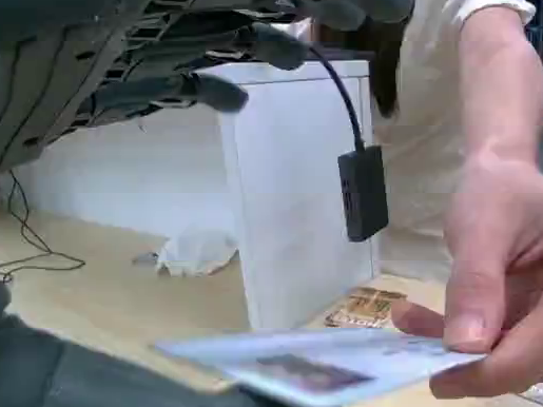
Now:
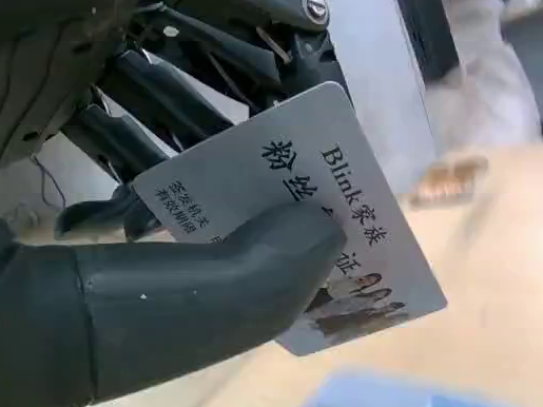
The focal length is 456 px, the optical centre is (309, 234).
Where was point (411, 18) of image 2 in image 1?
[346, 183]
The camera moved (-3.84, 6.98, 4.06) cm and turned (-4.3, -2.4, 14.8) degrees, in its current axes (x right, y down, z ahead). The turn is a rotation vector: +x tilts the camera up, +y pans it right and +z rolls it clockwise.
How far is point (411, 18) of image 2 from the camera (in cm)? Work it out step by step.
Same point in image 1: (346, 183)
Lens distortion: small
Corrected for the turn = (346, 183) rotated by (4.3, 2.4, -14.8) degrees = (347, 138)
Disparity in y = 138 - 18 = 120 px
Pixels from centre = 138 - 234 = -96 px
Depth = (focal length * move down - pixels from centre * move ahead) / disparity = (456 * 6.98 - (-96) * 4.06) / 120 = (3182.88 - (-389.76)) / 120 = 3572.64 / 120 = 29.8 cm
